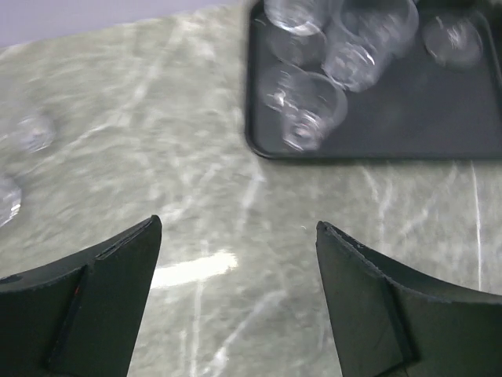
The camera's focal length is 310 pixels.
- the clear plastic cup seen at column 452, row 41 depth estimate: 0.402 metres
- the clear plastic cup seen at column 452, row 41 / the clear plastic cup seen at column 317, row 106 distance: 0.207 metres
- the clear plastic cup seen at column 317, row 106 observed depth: 0.382 metres
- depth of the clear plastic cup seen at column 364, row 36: 0.409 metres
